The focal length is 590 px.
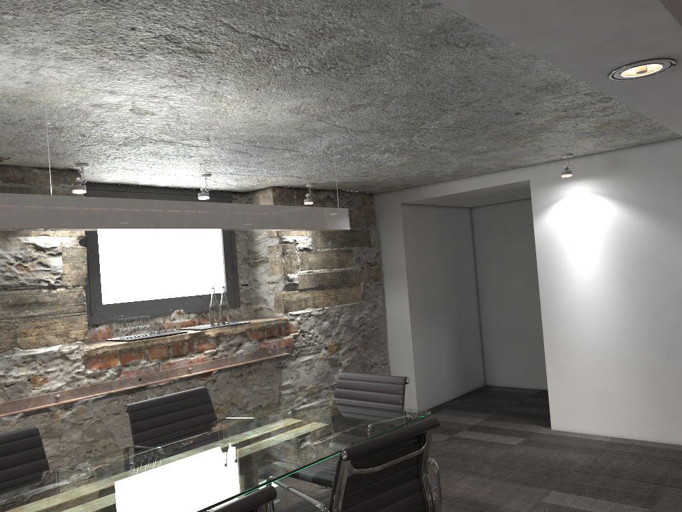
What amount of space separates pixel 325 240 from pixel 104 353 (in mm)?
2216

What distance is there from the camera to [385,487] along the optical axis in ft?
7.03

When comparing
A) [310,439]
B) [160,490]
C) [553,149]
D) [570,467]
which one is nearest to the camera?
[160,490]

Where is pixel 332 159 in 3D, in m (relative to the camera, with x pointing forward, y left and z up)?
(3.91, 0.06, 0.64)

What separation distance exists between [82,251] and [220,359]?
1.25 m

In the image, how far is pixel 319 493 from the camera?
150 inches

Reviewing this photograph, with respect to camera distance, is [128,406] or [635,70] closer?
[635,70]

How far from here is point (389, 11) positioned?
171 cm

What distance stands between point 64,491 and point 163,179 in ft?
8.08

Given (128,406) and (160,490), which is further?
(128,406)

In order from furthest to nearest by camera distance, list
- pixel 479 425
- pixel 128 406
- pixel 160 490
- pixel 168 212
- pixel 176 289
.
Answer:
pixel 479 425, pixel 176 289, pixel 128 406, pixel 168 212, pixel 160 490

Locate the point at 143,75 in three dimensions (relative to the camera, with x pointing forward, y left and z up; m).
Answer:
(2.07, 0.69, 0.63)

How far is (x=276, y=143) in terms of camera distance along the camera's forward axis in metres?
3.29

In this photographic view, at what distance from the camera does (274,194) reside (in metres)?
4.84

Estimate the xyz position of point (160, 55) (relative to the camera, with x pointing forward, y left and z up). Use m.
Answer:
(1.90, 0.58, 0.65)

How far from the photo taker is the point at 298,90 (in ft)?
7.81

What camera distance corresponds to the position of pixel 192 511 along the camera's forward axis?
5.99ft

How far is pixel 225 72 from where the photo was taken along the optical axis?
2108 millimetres

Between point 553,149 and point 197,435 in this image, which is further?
point 553,149

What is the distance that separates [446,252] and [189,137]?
3.78m

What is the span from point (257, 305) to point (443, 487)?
214 centimetres

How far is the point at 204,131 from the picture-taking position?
9.57ft

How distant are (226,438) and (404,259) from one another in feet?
10.9
